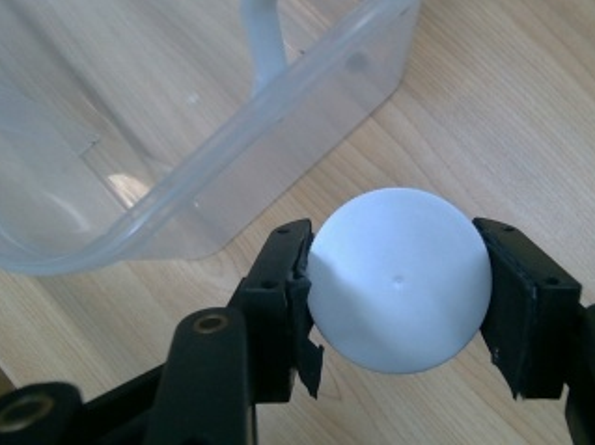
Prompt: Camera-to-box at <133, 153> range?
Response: 221mm

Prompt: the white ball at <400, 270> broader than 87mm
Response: no

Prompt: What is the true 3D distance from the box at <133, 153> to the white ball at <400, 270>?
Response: 197mm

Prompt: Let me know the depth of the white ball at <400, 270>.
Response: 83mm

